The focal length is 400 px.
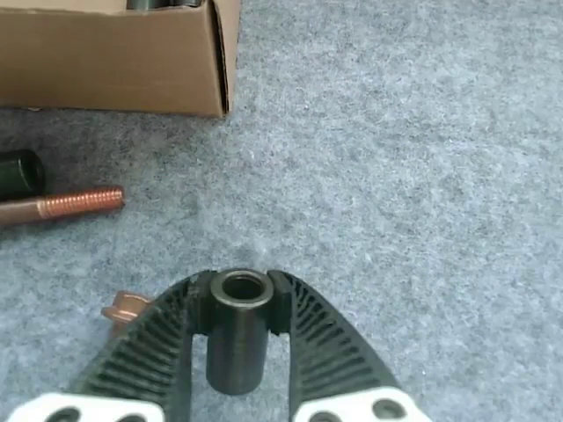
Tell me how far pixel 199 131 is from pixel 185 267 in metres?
0.060

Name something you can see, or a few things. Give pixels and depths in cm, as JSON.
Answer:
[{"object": "sleeve", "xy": [238, 338], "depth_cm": 11.3}]

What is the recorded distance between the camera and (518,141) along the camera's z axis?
182 millimetres

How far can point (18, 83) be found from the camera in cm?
15.5

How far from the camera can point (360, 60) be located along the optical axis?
19.1 cm

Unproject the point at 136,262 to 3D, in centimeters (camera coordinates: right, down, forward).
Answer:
(-5.9, 2.0, 15.5)

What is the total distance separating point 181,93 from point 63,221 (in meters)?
0.069

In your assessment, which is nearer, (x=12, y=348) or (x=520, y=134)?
(x=12, y=348)

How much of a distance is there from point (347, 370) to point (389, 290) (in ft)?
0.240

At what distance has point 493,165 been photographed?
0.178 metres

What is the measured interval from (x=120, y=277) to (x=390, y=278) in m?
0.105

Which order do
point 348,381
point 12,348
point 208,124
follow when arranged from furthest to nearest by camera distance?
point 208,124 > point 12,348 > point 348,381

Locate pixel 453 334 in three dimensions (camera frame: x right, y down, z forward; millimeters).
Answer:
(63, 48, 153)

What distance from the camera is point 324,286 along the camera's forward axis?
0.156m

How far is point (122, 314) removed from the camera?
0.139 m

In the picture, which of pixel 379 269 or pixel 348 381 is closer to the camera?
pixel 348 381

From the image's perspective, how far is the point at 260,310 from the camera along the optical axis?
0.112 m

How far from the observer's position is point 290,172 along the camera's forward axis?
0.561ft
